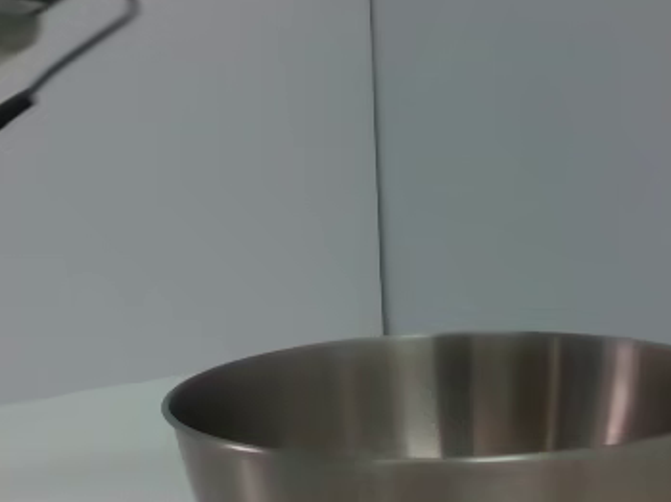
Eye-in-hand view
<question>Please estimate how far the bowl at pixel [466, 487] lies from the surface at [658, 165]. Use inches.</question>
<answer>19.4</answer>
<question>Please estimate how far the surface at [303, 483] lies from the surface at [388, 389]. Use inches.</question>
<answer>7.2</answer>
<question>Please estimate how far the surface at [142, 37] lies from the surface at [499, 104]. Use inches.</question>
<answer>11.2</answer>
